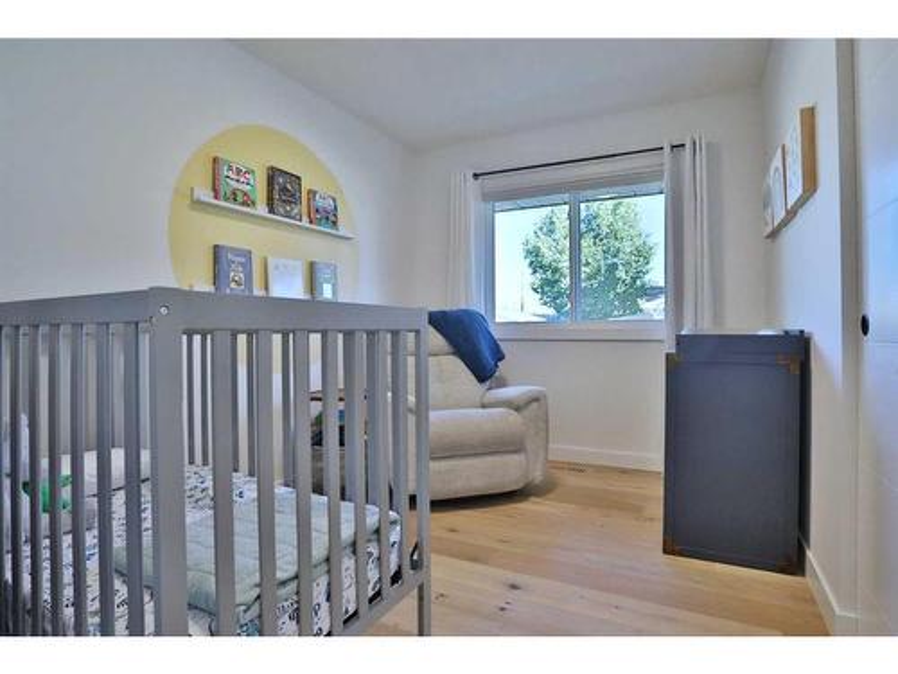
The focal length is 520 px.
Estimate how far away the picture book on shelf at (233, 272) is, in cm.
242.6
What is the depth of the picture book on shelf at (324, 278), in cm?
294.1
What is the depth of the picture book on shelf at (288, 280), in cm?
270.1
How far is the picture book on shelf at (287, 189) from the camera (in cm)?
269.3
